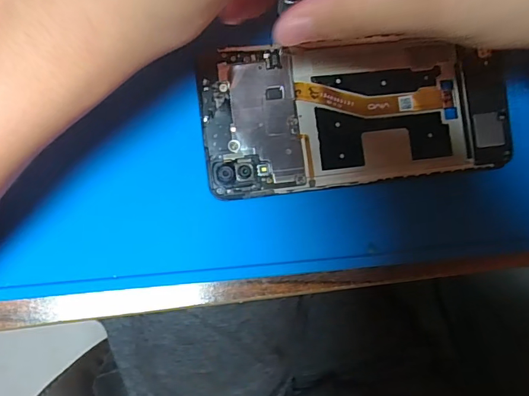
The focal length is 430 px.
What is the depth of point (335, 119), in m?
0.21
